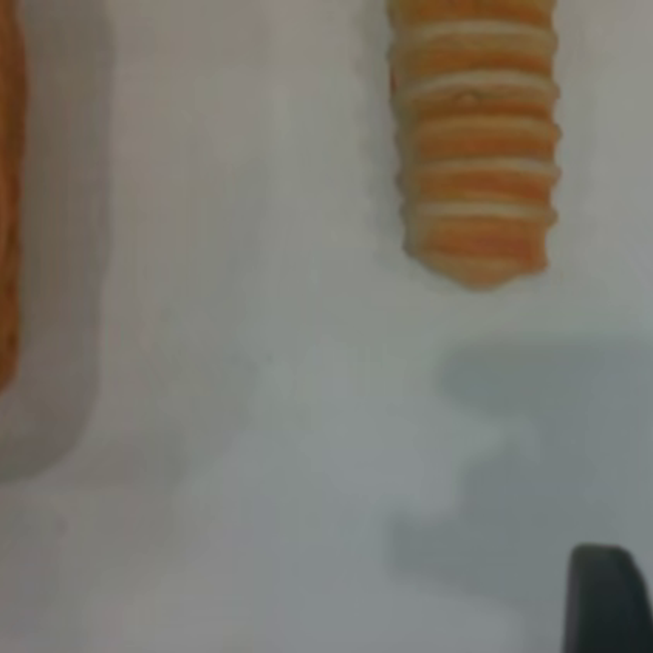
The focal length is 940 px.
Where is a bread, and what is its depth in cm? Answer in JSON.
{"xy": [471, 61], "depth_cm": 35.0}
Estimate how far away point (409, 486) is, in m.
0.382
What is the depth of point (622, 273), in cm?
38.8
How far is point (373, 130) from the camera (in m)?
0.387
